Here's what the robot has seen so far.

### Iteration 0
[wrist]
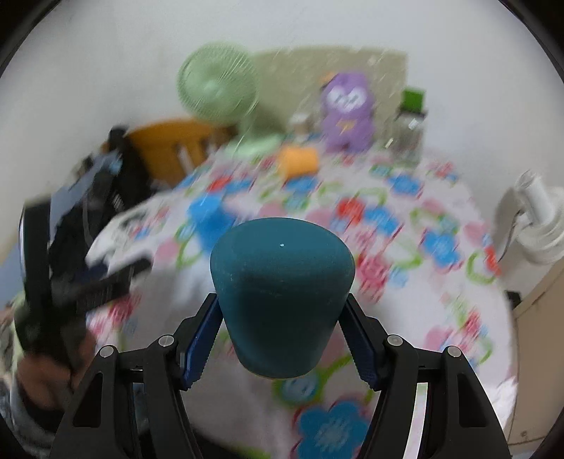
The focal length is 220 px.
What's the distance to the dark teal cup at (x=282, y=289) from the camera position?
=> The photo places the dark teal cup at (x=282, y=289) at a depth of 77 mm.

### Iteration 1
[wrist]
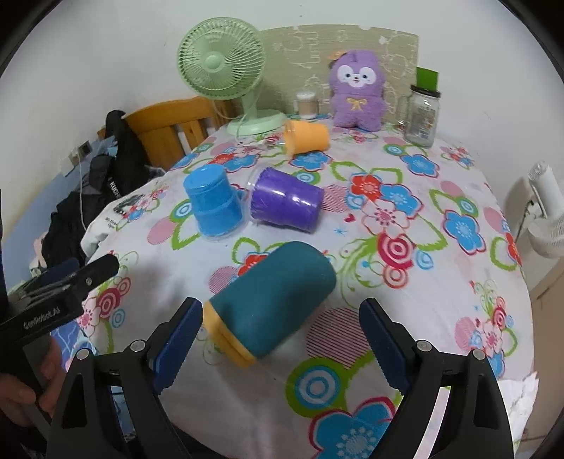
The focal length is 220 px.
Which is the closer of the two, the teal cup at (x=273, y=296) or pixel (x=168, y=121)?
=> Of the teal cup at (x=273, y=296) and pixel (x=168, y=121), the camera is closer to the teal cup at (x=273, y=296).
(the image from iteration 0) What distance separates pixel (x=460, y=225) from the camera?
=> The camera depth at pixel (x=460, y=225) is 294 mm.
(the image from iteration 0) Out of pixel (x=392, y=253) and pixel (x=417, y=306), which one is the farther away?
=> Of the pair pixel (x=392, y=253) and pixel (x=417, y=306), the one farther out is pixel (x=392, y=253).

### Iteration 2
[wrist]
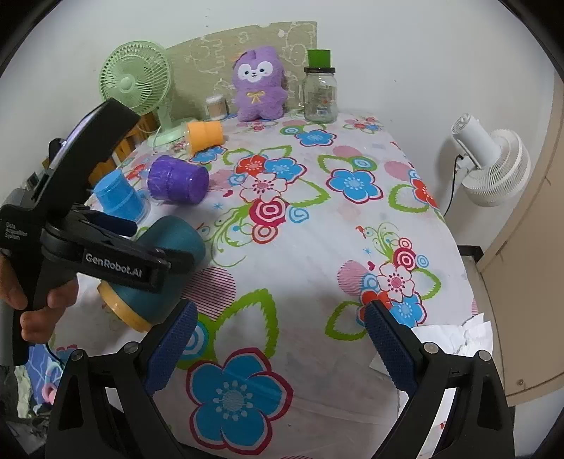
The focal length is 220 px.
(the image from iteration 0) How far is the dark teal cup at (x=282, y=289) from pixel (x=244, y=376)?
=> The direct distance between the dark teal cup at (x=282, y=289) and pixel (x=244, y=376) works out to 182 mm.
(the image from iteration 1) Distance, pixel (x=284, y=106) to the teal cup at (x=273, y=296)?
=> A straight line from pixel (x=284, y=106) to the teal cup at (x=273, y=296) would be 621 mm long.
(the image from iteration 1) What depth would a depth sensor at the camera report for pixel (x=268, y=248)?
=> The depth of pixel (x=268, y=248) is 258 mm.
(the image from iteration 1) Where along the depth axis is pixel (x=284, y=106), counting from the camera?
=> Pixel (x=284, y=106) appears at a camera distance of 576 mm.
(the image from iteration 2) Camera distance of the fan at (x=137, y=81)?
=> The camera's distance to the fan at (x=137, y=81) comes out to 320 mm.
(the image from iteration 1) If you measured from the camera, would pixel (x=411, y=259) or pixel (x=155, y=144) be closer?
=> Between pixel (x=155, y=144) and pixel (x=411, y=259), the nearer to the camera turns out to be pixel (x=411, y=259).
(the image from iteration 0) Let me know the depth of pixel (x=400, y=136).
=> Pixel (x=400, y=136) sits 405 mm from the camera.
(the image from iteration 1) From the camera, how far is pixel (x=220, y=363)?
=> As far as I can tell, pixel (x=220, y=363) is 176 mm from the camera.
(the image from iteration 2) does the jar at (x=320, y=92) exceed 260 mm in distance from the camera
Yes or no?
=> Yes.
